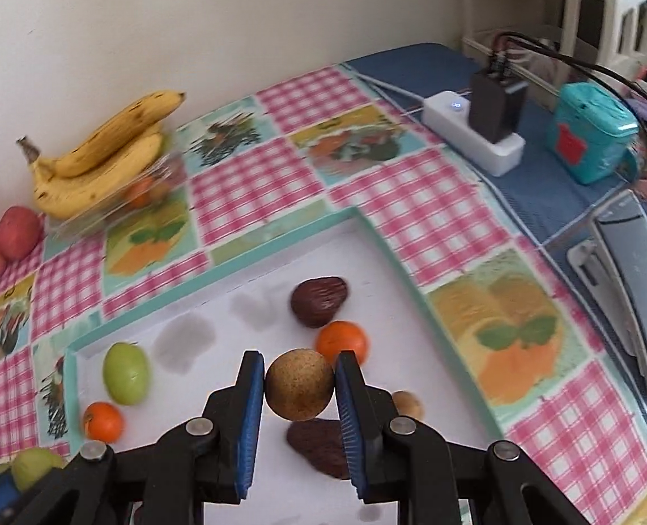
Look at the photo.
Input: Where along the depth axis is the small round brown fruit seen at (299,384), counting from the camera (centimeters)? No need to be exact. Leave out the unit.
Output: 11
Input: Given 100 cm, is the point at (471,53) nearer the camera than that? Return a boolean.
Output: true
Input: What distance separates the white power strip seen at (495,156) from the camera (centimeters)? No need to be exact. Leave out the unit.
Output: 29
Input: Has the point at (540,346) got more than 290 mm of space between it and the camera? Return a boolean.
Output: false
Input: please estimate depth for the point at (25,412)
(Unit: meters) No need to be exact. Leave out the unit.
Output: 0.24
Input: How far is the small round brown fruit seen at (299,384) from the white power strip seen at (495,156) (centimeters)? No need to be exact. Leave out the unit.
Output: 29
